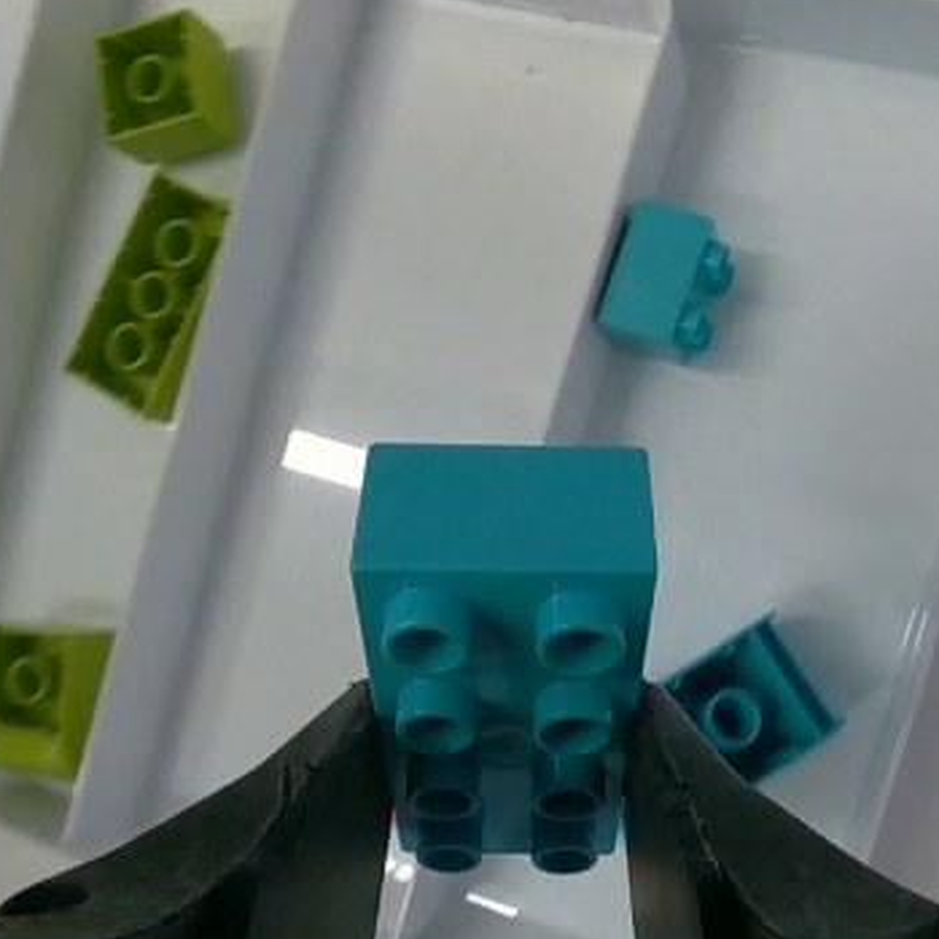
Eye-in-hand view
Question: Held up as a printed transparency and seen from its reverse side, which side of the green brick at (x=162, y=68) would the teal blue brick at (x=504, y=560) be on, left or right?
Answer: Left

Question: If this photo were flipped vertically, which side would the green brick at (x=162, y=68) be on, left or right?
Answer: Left

